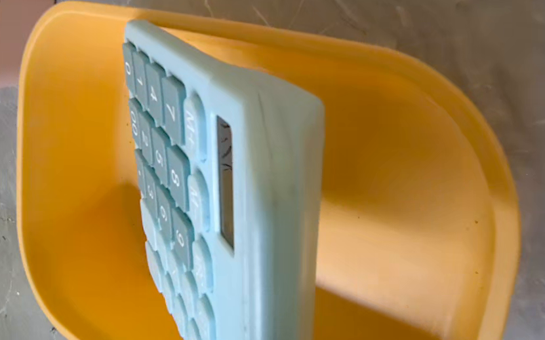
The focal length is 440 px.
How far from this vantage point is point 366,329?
0.703 ft

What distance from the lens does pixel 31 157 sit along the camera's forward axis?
0.813 ft

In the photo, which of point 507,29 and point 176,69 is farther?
point 507,29

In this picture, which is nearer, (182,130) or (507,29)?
(182,130)

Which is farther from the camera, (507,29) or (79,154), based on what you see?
(79,154)

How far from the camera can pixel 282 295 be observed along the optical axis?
7.9cm

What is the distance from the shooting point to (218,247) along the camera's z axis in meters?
0.109

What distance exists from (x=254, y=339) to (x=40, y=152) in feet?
0.707

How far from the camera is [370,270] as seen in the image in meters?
0.209

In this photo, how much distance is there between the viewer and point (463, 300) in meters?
0.185

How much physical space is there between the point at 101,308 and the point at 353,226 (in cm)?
15.7

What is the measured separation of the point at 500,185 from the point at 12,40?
31.5cm

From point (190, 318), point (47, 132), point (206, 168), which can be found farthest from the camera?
point (47, 132)

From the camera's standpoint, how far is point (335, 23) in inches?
8.12

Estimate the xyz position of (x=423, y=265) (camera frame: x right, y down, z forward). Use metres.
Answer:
(0.065, 0.038, 0.195)

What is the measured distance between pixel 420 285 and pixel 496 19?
10.7 cm

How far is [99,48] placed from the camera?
0.762 ft

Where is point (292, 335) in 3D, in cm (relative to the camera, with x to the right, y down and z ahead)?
(0.4, 2.8, 8.2)

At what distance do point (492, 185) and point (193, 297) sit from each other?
0.091 metres

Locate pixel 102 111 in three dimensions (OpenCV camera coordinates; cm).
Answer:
(-10.3, -3.4, 26.5)

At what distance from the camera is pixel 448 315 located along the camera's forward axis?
192mm

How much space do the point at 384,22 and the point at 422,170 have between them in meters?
0.063

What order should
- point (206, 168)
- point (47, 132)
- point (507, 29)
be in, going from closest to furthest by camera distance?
point (206, 168) → point (507, 29) → point (47, 132)
